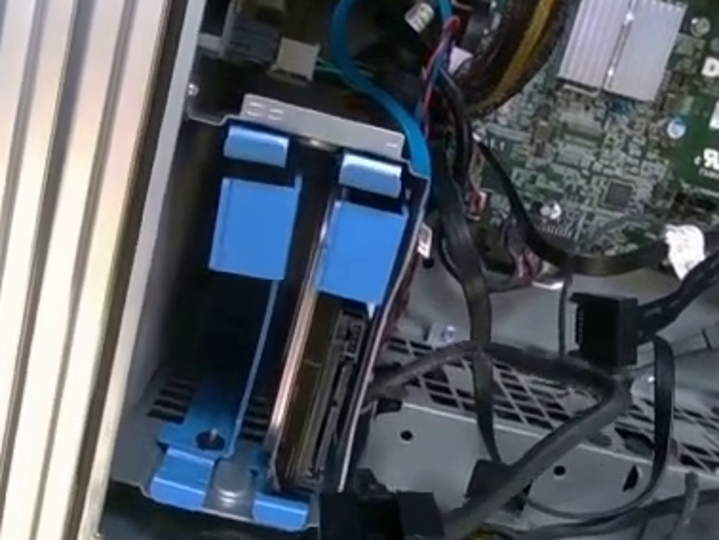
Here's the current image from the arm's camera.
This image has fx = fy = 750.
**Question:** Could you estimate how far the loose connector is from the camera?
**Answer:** about 15.6 cm

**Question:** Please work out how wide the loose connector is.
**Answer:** about 1.3 cm

